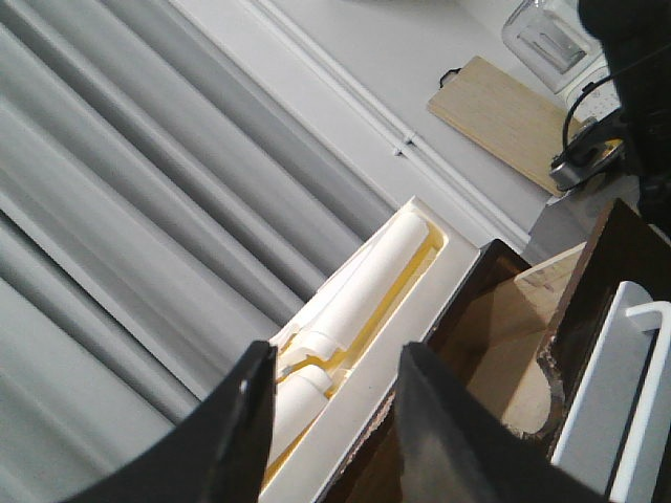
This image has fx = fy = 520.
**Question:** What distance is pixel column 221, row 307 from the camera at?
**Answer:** 86.0 cm

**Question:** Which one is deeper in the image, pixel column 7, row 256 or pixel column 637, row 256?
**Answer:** pixel column 7, row 256

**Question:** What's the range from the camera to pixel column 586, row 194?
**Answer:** 107.5 cm

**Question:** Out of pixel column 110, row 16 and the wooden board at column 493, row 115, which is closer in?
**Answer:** pixel column 110, row 16

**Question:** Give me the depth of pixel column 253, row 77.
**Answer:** 112.1 cm

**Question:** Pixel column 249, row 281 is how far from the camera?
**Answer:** 91.5 cm

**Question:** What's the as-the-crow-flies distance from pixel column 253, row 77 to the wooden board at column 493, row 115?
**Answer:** 61.2 cm

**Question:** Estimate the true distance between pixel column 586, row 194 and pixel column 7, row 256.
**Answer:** 105.5 cm

